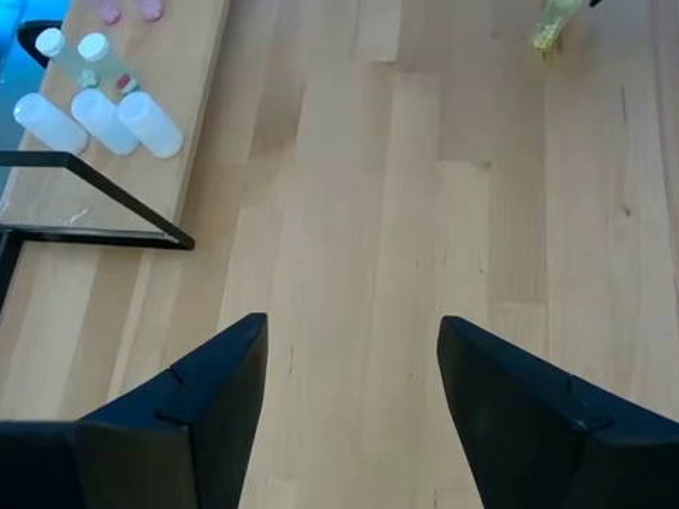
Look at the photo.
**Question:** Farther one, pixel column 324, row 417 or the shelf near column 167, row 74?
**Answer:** The shelf near column 167, row 74.

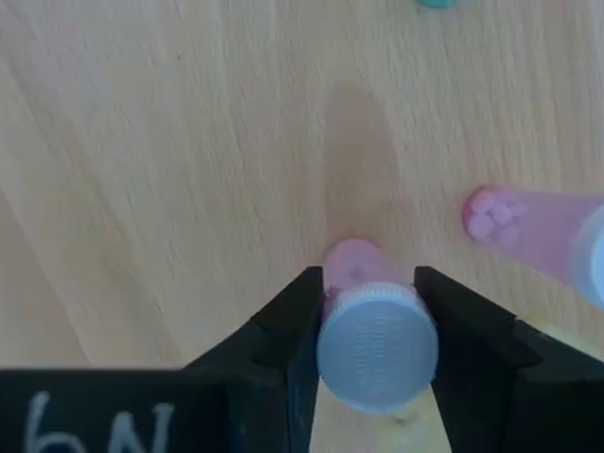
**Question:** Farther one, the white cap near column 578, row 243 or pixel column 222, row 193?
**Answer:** Pixel column 222, row 193.

